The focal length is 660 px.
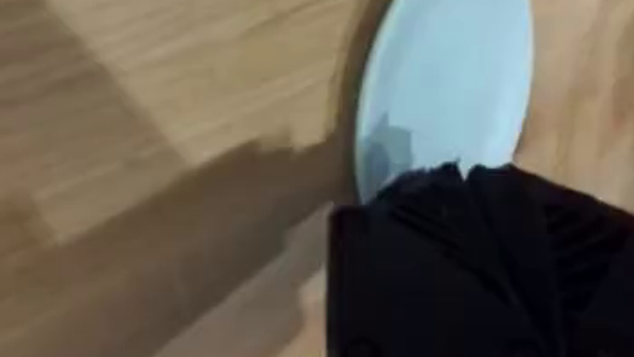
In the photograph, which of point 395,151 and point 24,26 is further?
point 395,151

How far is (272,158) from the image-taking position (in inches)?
7.11

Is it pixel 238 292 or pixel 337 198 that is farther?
pixel 337 198

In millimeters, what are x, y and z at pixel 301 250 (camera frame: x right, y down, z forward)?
(-5, 22, 202)

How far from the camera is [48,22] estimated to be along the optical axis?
123 millimetres

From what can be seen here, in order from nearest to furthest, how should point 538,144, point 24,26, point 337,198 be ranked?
point 24,26, point 337,198, point 538,144

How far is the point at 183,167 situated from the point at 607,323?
9.8cm

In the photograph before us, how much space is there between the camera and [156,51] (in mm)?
143

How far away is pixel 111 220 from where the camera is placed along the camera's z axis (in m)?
0.147

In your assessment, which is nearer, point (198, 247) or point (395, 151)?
point (198, 247)

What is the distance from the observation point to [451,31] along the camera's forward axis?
22.6 centimetres

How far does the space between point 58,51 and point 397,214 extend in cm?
8.8

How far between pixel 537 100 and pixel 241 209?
0.187 metres

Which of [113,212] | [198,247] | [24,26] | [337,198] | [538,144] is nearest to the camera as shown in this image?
[24,26]

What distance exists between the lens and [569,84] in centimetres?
33.4

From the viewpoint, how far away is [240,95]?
0.165 metres

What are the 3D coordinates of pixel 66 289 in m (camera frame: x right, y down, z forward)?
(-0.054, 0.023, 0.143)

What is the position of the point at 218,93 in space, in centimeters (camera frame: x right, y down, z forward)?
(-2.4, -2.1, 16.0)

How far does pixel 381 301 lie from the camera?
140 mm

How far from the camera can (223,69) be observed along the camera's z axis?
0.159 m

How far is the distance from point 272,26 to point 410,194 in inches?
2.24

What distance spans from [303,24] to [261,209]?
5.2 cm
